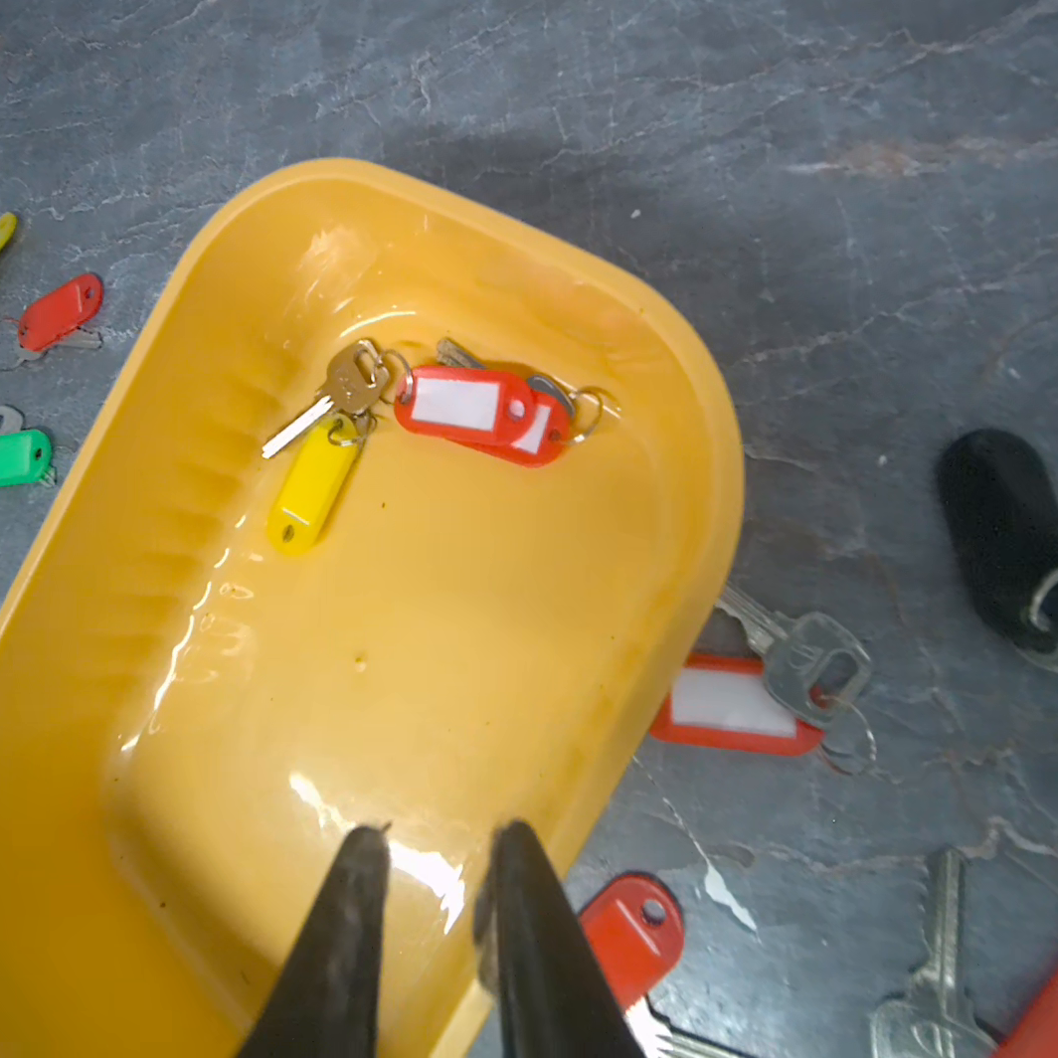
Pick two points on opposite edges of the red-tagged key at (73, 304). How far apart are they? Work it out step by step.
Actual size: about 4.8 cm
Edge pixels: (18, 339), (103, 286)
Size in the image = sqrt((103 - 18)^2 + (339 - 286)^2) = 100 px
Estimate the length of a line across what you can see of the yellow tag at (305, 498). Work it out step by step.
Actual size: about 5.0 cm
Edge pixels: (281, 549), (346, 416)
Size in the image = sqrt((346 - 281)^2 + (549 - 416)^2) = 148 px
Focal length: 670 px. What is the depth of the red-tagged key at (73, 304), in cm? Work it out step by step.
Depth = focal length * actual size / size in the image = 670 * 4.8 / 100 = 32.2 cm
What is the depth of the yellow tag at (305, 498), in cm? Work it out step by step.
Depth = focal length * actual size / size in the image = 670 * 5.0 / 148 = 22.6 cm
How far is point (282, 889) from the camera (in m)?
0.219
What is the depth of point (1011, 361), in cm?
17.0
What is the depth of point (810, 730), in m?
0.171
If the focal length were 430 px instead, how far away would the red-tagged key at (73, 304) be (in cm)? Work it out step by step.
Depth = focal length * actual size / size in the image = 430 * 4.8 / 100 = 20.6 cm
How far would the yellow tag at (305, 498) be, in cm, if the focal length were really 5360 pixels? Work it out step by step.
Depth = focal length * actual size / size in the image = 5360 * 5.0 / 148 = 181.1 cm
